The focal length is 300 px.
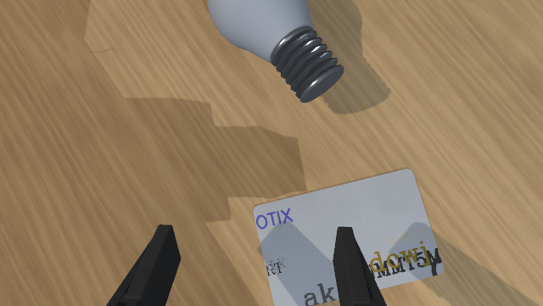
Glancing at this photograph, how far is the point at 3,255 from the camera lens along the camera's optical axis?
0.163 meters

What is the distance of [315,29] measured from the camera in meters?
0.175

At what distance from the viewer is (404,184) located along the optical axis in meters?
0.158

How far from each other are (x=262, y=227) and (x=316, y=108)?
70 millimetres

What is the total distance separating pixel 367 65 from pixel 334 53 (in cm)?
2.0

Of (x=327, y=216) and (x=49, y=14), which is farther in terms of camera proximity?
(x=49, y=14)

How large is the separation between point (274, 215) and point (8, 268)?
0.144m

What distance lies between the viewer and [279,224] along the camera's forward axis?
15.8 cm

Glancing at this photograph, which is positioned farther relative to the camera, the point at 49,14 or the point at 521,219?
the point at 49,14

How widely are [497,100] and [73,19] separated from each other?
24.7 centimetres

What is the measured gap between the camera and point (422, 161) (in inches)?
6.31

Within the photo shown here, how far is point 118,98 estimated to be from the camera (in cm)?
17.4

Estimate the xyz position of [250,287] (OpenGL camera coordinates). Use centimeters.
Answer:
(-1.1, -6.8, -15.5)

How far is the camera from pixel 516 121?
16.1 cm

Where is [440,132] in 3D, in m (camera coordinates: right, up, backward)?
(0.090, 0.011, -0.162)

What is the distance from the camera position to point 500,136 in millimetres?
160
